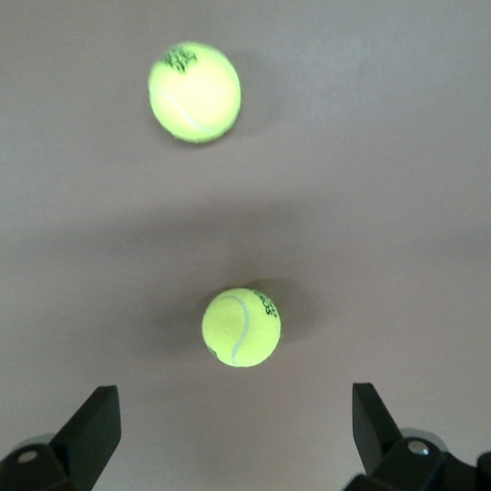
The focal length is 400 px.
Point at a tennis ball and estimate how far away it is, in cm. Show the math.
Position in the image: (194, 91)
Edges: (160, 58), (230, 127)
Size in the image = √((230 − 160)² + (127 − 58)²) = 98 px
Real size ≈ 6.6 cm
Depth = focal length × real size / size in the image = 400 × 6.6 / 98 = 26.9 cm
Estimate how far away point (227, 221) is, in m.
0.347
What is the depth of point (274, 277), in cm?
35.9
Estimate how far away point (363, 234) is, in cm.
34.6
